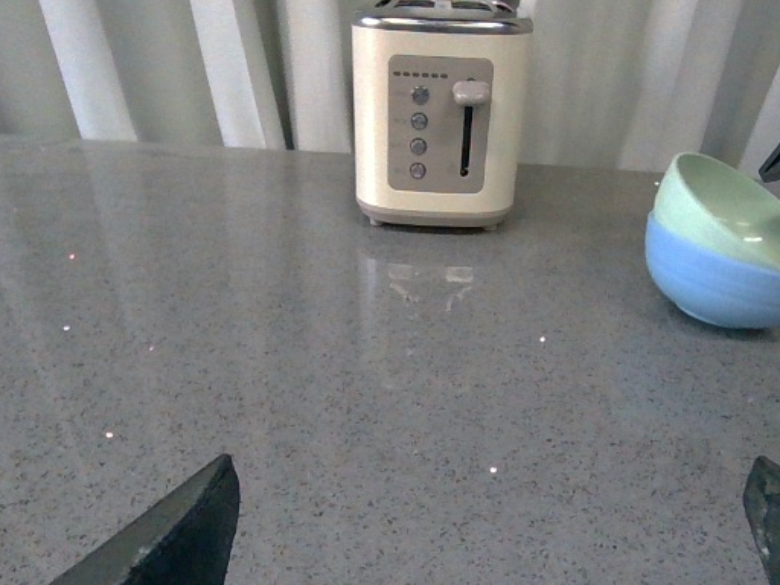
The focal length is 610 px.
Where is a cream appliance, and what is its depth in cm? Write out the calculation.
Location: (437, 63)
Opposite edges: (355, 108), (523, 115)
Apparent size = √((523 - 355)² + (115 - 108)²) = 168 px
Real size ≈ 14.2 cm
Distance from the camera = focal length × real size / apparent size = 610 × 14.2 / 168 = 51.6 cm
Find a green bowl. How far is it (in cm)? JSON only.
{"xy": [706, 212], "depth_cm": 37.5}
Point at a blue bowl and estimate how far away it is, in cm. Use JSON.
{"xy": [725, 291], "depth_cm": 38.0}
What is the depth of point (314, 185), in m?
0.69
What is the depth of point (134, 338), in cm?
40.1
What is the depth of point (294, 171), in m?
0.73
